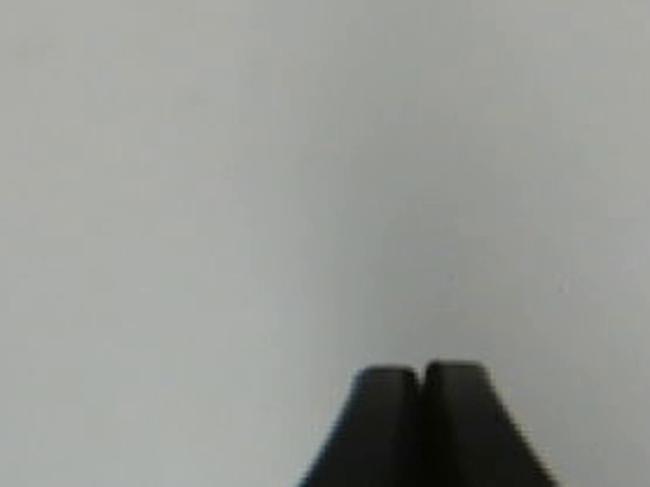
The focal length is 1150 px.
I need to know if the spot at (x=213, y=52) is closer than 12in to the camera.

no

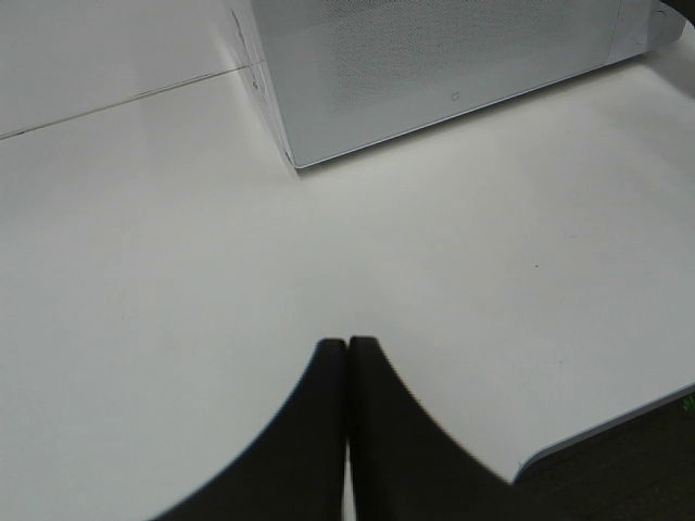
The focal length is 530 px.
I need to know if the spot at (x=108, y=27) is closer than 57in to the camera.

yes

